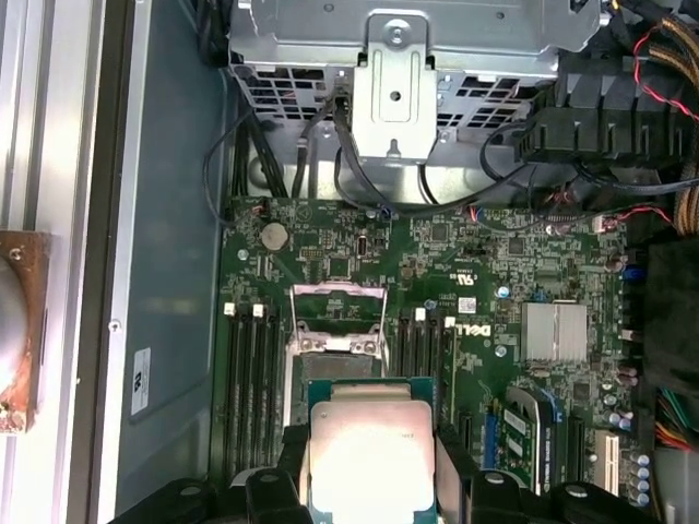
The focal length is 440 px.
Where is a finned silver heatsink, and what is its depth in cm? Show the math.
Location: (554, 331)
Edges: (522, 332), (587, 332)
Span in the image = 587 − 522 = 65 px
Actual span ≈ 4.6 cm
Distance = focal length × actual span / span in the image = 440 × 4.6 / 65 = 31.1 cm
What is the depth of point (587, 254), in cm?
32.5
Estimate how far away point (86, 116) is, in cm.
35.7
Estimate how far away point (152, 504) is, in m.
0.096
